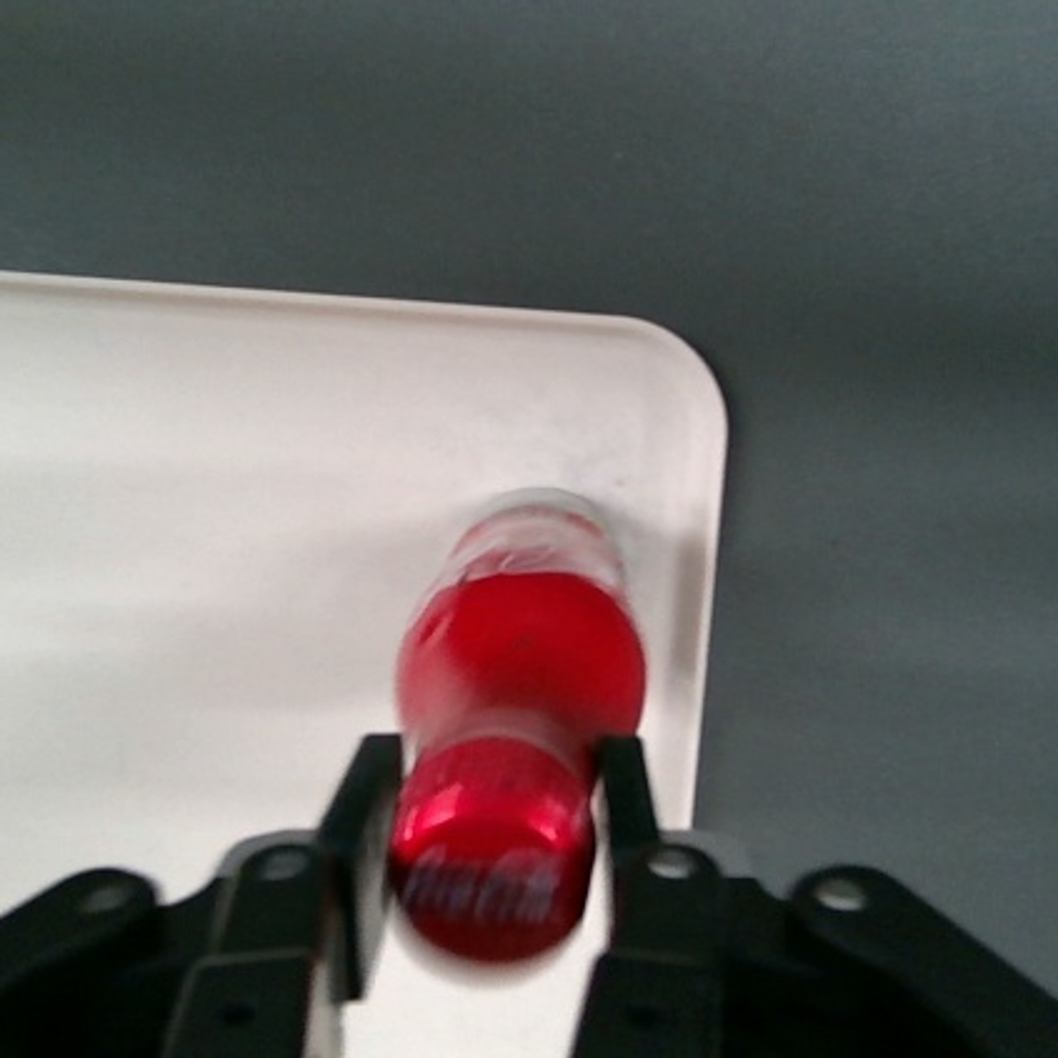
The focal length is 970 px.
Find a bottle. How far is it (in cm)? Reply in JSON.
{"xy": [521, 664], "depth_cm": 15.7}
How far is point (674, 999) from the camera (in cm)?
7.9
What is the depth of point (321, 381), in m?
0.299
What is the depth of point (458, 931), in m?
0.117
